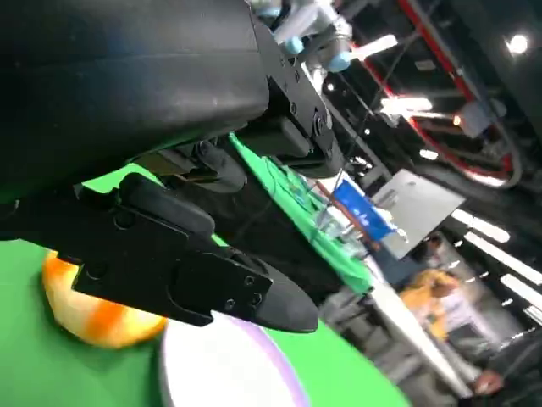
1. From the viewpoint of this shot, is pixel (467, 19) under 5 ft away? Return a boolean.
False
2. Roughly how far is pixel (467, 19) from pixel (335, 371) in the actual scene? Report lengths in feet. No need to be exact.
14 ft
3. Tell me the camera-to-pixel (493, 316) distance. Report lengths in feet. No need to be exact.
17 ft
